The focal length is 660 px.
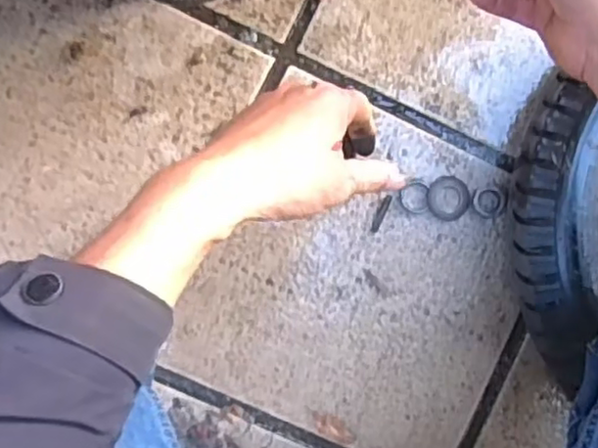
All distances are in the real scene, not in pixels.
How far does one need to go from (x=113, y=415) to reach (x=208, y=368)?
1.168ft

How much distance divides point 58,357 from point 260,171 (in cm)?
12.2

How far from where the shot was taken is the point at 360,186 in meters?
0.40

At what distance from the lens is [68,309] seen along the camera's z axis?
31.0 cm

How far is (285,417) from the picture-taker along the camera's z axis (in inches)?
26.32

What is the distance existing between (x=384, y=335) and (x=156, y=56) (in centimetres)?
34.8

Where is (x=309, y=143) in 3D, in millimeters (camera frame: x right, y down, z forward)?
(8, -44, 363)

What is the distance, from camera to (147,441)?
1.283 ft

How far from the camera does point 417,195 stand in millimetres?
646

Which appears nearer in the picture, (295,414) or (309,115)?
(309,115)

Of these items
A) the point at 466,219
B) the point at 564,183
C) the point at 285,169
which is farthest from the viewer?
the point at 466,219

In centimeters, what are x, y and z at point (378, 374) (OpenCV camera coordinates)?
(8.2, 14.9, 65.7)

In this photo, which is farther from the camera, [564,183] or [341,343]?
[341,343]

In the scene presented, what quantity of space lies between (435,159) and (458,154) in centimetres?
2.5

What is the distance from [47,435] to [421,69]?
0.47m

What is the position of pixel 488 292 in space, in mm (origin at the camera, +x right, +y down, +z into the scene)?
(192, 70, 643)

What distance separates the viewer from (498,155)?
63.9 centimetres

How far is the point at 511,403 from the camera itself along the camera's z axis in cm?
64.2

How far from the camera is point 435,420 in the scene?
65.1 cm

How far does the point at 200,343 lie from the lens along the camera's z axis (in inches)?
26.63

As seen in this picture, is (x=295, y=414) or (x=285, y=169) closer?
(x=285, y=169)

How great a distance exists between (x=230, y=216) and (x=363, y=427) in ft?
1.27

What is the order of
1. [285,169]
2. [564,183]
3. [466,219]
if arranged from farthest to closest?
[466,219], [564,183], [285,169]
